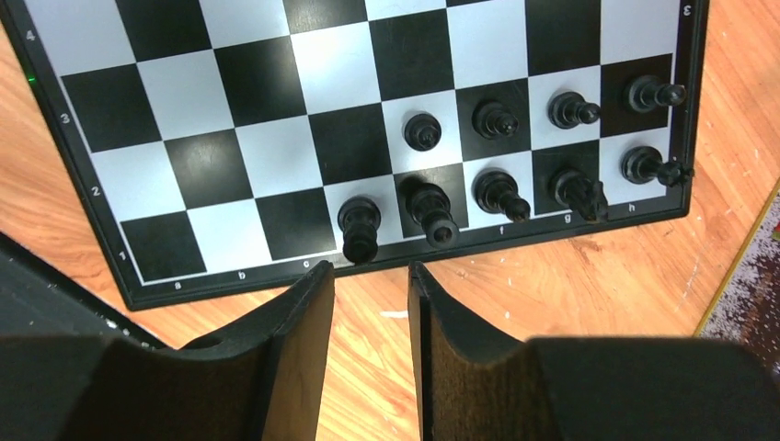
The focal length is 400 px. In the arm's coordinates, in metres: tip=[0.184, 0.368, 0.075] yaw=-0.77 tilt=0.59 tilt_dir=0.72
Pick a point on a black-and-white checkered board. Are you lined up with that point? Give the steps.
Black-and-white checkered board: pixel (245, 100)
Spot straight below the gripper: (370, 269)
Gap right in the picture ≈ -0.051 m
Gap up in the picture ≈ 0.062 m
Picture right, in the arm's axes = (cos(yaw), sin(yaw)) = (cos(-0.77), sin(-0.77)) = (0.718, -0.696)
Picture up, in the arm's axes = (-sin(yaw), cos(yaw)) = (0.696, 0.718)
Move = gap right × picture right + gap up × picture up = -0.051 × (0.718, -0.696) + 0.062 × (0.696, 0.718) = (0.007, 0.080) m
New position = tip + move = (0.184, 0.368) + (0.007, 0.080) = (0.191, 0.448) m
Distance to move = √(0.007² + 0.080²) = 0.080 m
Lined up (within 0.02 m)? 0.080 ≥ 0.02, so no
